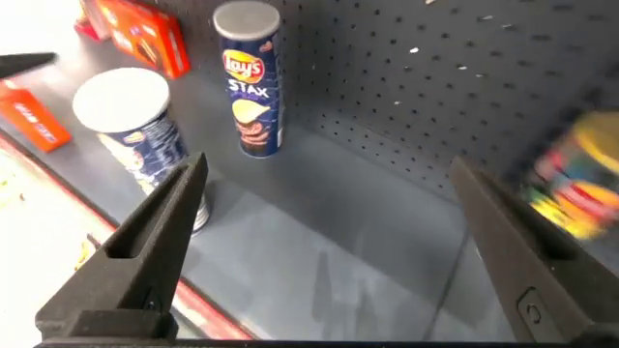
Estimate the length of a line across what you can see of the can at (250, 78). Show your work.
Physical size ~ 6.7 cm
Endpoints: (226, 80), (280, 77)
Size in pixels = sqrt((280 - 226)**2 + (80 - 77)**2) = 54 px
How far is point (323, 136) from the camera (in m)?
0.533
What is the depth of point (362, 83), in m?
0.427
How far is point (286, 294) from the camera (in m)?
0.374
